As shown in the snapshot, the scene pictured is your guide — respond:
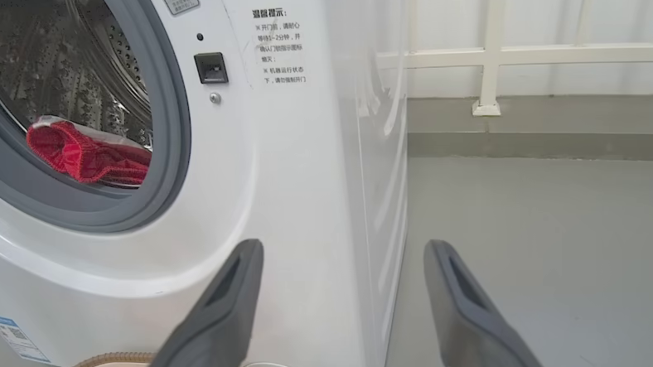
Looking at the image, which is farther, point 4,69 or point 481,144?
point 481,144

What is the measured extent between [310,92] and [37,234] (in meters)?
0.384

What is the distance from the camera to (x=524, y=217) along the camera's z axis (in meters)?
0.765

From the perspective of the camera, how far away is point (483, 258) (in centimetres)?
69.0

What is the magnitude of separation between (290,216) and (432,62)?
730mm

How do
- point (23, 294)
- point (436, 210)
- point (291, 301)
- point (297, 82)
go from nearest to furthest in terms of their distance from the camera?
point (297, 82)
point (291, 301)
point (23, 294)
point (436, 210)

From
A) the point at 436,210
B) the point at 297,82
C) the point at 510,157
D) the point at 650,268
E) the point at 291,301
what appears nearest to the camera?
the point at 297,82

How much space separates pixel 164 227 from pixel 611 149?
912mm

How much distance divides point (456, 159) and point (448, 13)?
331 millimetres

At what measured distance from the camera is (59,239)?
445 millimetres

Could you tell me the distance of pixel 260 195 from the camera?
31.2 centimetres

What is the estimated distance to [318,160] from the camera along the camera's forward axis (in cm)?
28.1

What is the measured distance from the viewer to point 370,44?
0.336 metres

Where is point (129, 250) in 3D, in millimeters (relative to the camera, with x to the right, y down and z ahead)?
(-206, 70, 424)

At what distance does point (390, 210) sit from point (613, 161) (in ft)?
2.182

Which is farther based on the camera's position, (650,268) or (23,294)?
(650,268)

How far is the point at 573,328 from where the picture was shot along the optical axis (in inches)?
21.89

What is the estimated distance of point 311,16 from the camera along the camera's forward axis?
230 millimetres

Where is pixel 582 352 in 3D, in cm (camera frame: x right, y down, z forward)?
(33.6, 22.2, 52.5)

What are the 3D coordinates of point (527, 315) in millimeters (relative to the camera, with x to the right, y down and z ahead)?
(290, 191, 585)

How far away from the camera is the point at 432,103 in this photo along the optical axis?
1052 mm

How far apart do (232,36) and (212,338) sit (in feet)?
0.772
